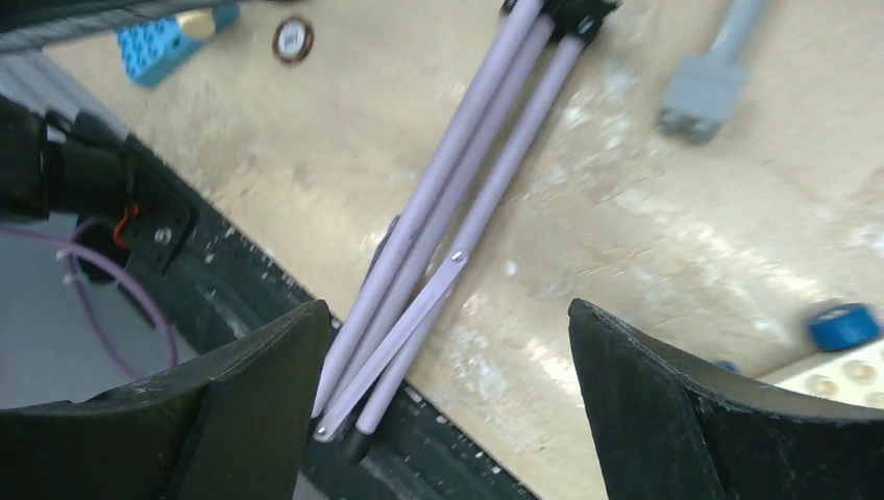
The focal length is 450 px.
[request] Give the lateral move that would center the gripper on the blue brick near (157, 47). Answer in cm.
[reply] 25.9 cm left
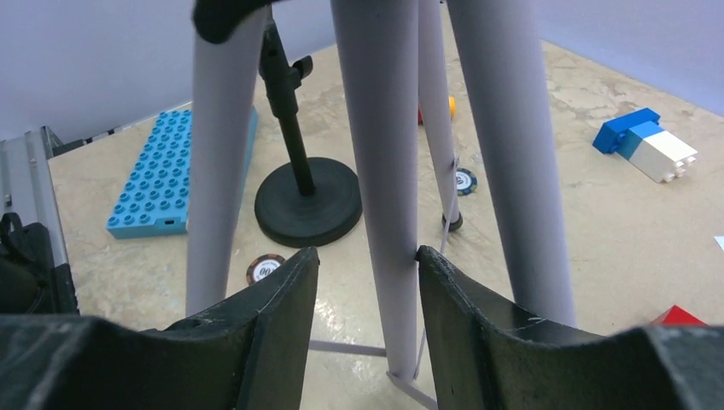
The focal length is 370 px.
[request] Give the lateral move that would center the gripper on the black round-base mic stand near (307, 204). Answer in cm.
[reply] 5.9 cm left
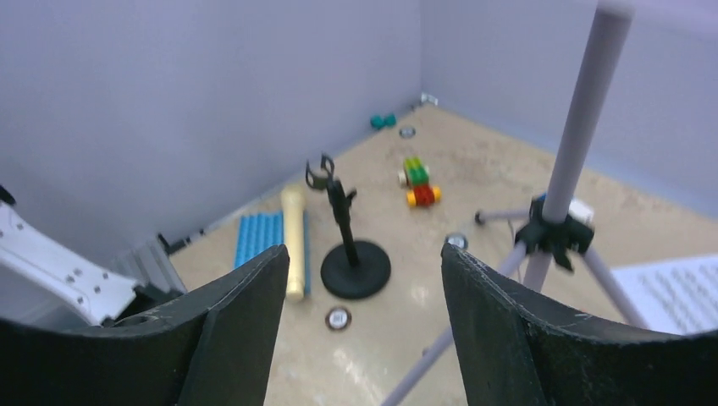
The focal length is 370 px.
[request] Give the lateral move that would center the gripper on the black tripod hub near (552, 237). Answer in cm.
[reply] 15.9 cm right
